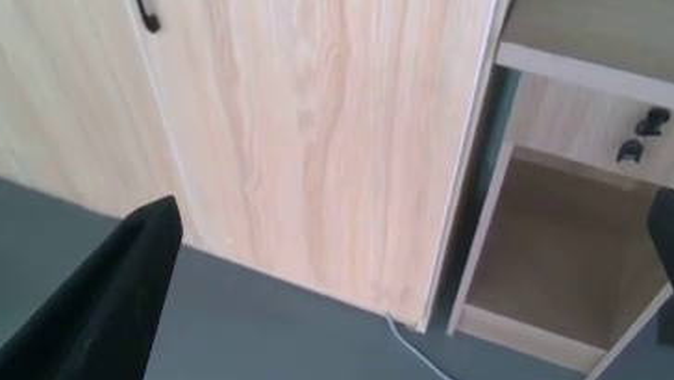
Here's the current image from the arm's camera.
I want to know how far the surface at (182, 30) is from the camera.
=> ~0.74m
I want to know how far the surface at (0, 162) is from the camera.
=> ~1.18m
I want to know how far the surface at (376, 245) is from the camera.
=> ~0.91m
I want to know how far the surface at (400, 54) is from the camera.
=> ~0.65m
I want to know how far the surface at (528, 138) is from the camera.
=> ~0.68m
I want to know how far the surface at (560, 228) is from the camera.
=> ~1.11m
